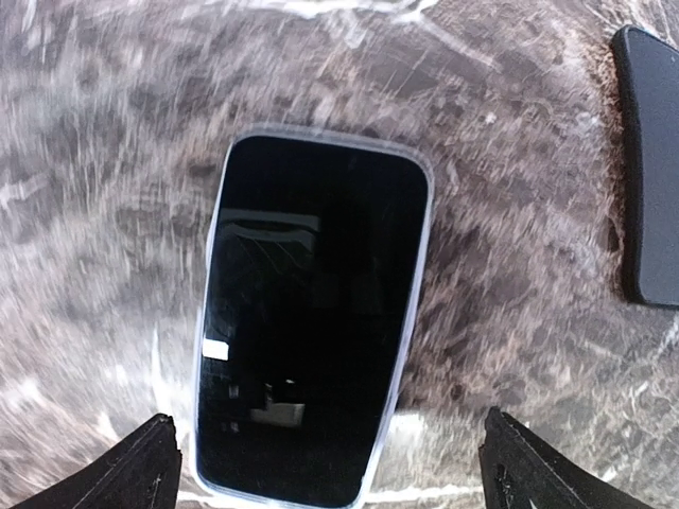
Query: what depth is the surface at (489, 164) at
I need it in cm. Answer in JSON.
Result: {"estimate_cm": 13.6}
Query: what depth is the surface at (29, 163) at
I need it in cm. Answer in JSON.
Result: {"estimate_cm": 14.0}
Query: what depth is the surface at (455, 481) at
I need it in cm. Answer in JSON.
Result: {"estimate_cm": 13.7}
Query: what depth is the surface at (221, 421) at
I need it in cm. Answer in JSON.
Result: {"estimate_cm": 13.7}
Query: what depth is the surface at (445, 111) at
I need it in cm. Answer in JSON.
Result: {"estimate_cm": 13.7}
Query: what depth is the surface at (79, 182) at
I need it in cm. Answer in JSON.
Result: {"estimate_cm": 14.0}
